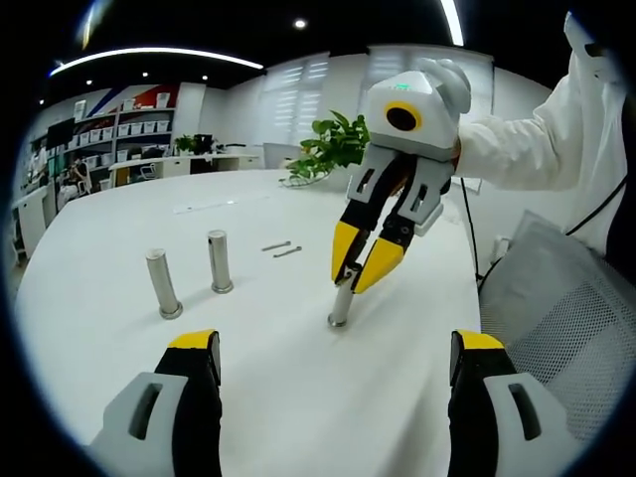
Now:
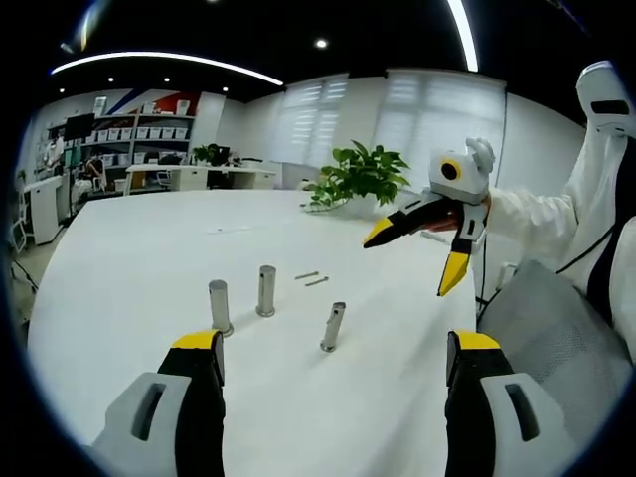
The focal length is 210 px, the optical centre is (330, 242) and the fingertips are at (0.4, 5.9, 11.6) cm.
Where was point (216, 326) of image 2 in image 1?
[162, 305]
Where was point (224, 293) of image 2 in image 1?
[162, 265]
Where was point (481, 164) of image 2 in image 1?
[451, 101]
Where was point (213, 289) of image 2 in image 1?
[149, 260]
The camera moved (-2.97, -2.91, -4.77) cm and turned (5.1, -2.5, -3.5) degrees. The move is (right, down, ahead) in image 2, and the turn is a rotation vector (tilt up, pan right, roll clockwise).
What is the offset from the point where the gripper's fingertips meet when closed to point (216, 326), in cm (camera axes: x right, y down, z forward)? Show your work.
In image 1: (162, 305)
Lens distortion: too large to triangulate
Estimated depth ~ 19.4 cm
Right of the camera ~ -12.7 cm
Down from the camera ~ 9.2 cm
Offset = (right, down, depth) - fingertips = (-12.7, 9.2, 19.4) - (0.4, 5.9, 11.6) = (-13.1, 3.3, 7.8) cm
Would closing now pinch that exact spot? no
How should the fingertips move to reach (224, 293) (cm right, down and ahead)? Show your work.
In image 1: (162, 265)
Lens distortion: too large to triangulate
Estimated depth ~ 18.7 cm
Right of the camera ~ -10.7 cm
Down from the camera ~ 5.1 cm
Offset = (right, down, depth) - fingertips = (-10.7, 5.1, 18.7) - (0.4, 5.9, 11.6) = (-11.1, -0.8, 7.1) cm
Would closing now pinch that exact spot? no
